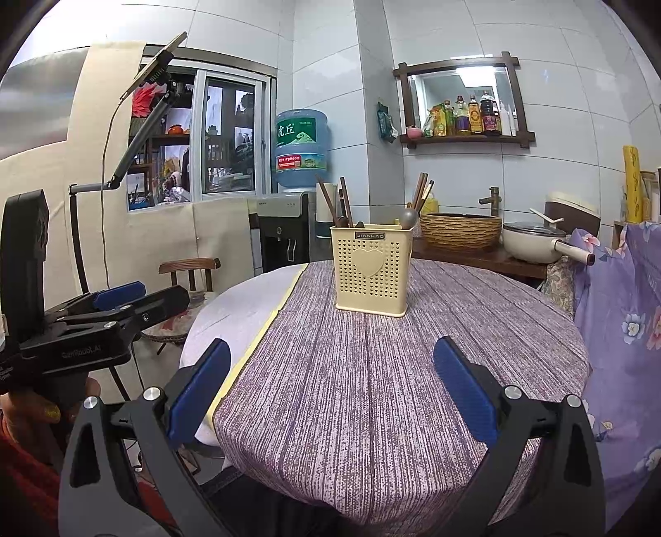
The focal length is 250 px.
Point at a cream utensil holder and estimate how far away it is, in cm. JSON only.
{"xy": [370, 258], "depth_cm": 42.7}
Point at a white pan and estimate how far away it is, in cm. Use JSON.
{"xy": [529, 241], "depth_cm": 68.0}
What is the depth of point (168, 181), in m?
1.006
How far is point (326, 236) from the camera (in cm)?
107.2
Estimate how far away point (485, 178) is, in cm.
109.5
